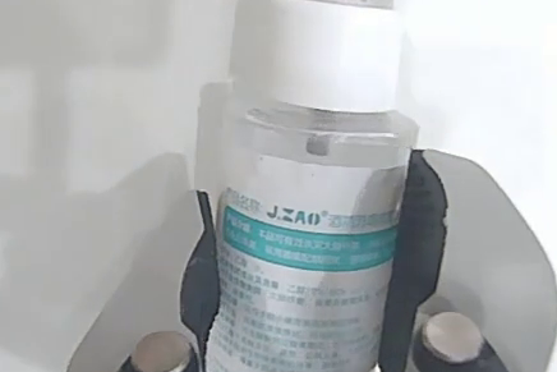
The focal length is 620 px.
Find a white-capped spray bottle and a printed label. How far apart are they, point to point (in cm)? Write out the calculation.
White-capped spray bottle: at (317, 143), depth ≈ 10.6 cm
Printed label: at (305, 237), depth ≈ 11.0 cm
Gap across the image ≈ 1.6 cm
Depth gap = 11.0 - 10.6 = 0.4 cm
Total distance = sqrt(gap across the image^2 + depth gap^2) = sqrt(1.6^2 + 0.4^2) = 1.6 cm
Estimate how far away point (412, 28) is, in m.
0.141
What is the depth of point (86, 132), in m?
0.152
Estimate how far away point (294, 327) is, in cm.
11.5
